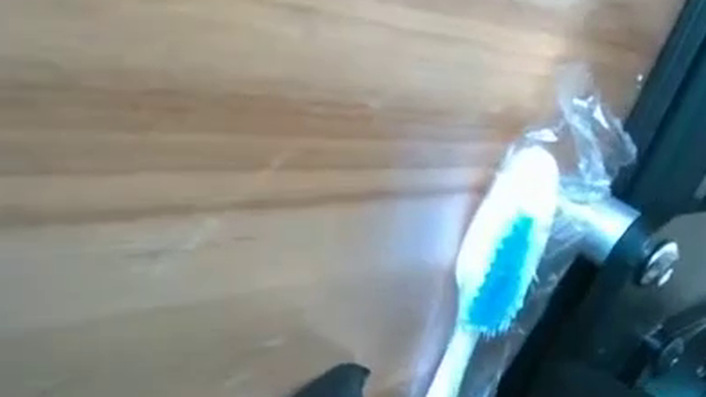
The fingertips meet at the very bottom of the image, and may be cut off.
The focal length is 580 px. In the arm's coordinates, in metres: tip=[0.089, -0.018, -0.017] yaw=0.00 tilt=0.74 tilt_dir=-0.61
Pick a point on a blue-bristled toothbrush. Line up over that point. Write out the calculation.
Blue-bristled toothbrush: pixel (500, 279)
Going straight down, the gripper lands at: (420, 335)
Offset right in the image ≈ 0.014 m
Offset up in the image ≈ 0.011 m
Image right, in the arm's axes = (cos(yaw), sin(yaw)) = (cos(0.00), sin(0.00)) = (1.000, 0.000)
Image up, in the arm's axes = (-sin(yaw), cos(yaw)) = (0.000, 1.000)
Move = offset right * image right + offset up * image up = 0.014 * (1.000, 0.000) + 0.011 * (0.000, 1.000) = (0.014, 0.011) m
New position = tip + move = (0.089, -0.018) + (0.014, 0.011) = (0.103, -0.007) m
Length of the move = sqrt(0.014^2 + 0.011^2) = 0.018 m
Lined up already (within 0.02 m)? 0.018 < 0.02, so yes
